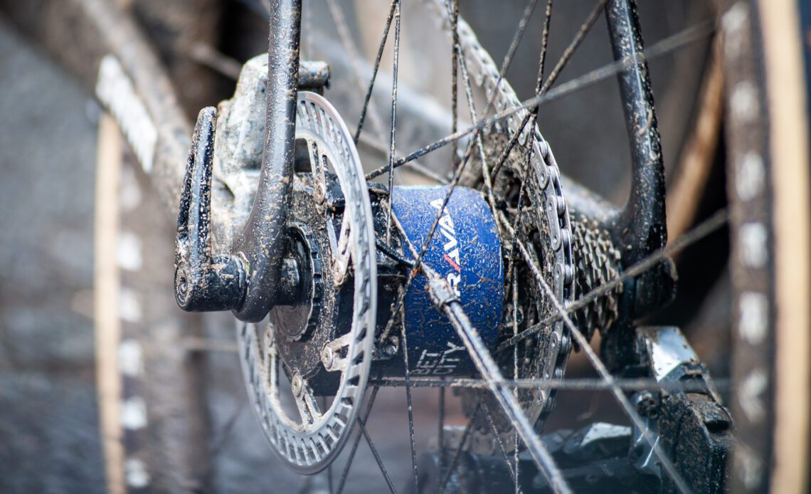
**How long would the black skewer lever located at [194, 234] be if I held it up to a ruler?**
8.6 centimeters

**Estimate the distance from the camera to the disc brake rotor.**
59.9 centimeters

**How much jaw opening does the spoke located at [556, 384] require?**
0.2 centimeters

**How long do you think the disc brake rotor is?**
15.8 centimeters

